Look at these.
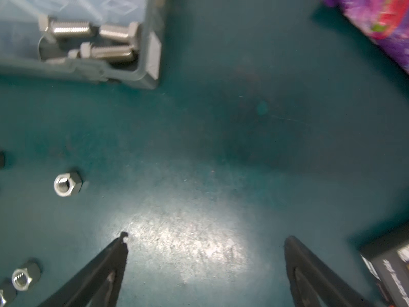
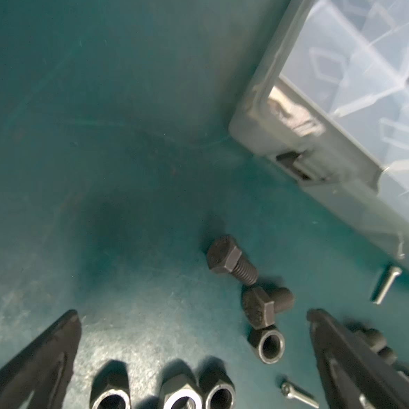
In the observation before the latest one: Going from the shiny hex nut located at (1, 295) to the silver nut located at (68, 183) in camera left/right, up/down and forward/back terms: 3in right, 5in up and 0in forward.
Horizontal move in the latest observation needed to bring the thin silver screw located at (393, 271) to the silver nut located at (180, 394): left.
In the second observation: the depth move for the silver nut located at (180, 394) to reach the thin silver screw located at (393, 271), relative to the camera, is farther
